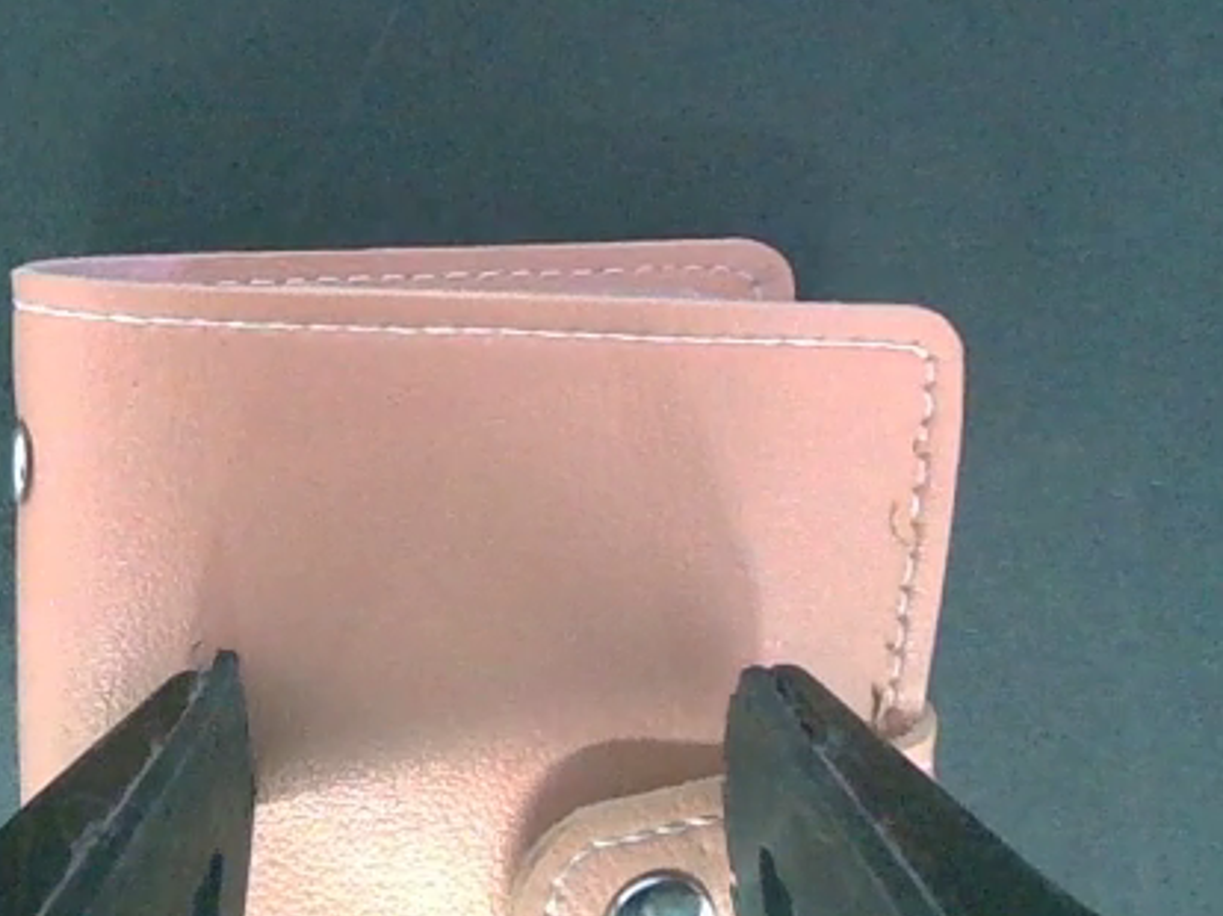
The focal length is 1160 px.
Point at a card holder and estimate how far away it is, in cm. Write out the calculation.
Location: (491, 506)
Endpoints: (21, 641), (934, 632)
Size in the image = √((934 − 21)² + (641 − 632)²) = 913 px
True size ≈ 7.6 cm
Distance from the camera = focal length × true size / size in the image = 1160 × 7.6 / 913 = 9.7 cm
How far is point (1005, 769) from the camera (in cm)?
12.4
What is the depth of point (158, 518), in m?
0.09
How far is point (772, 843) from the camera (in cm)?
8.7
